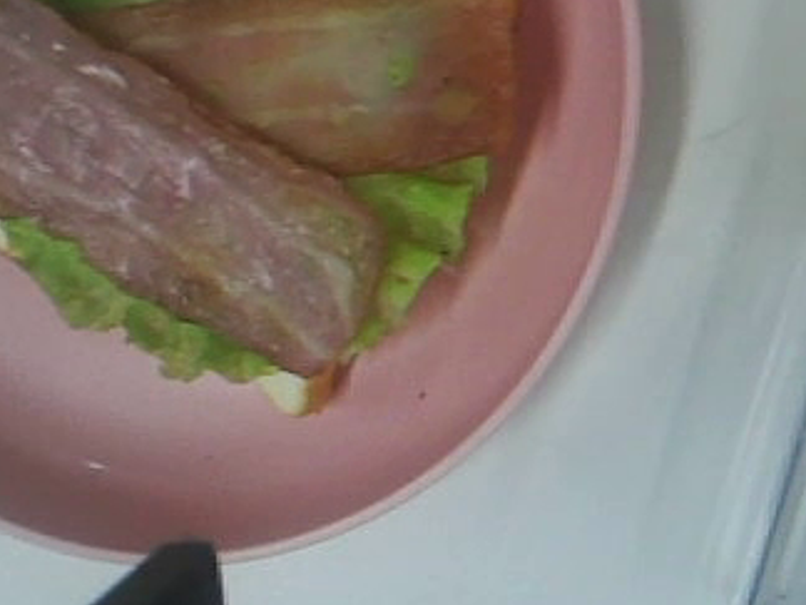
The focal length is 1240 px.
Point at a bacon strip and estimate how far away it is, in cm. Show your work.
Position in the image: (53, 125)
Opposite edges: (63, 234), (164, 80)
Apparent size = √((164 − 63)² + (234 − 80)²) = 184 px
Physical size ≈ 4.1 cm
Depth = focal length × physical size ÷ apparent size = 1240 × 4.1 ÷ 184 = 27.6 cm
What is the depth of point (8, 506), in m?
0.284
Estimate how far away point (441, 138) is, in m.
0.263
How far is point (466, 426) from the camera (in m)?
0.273
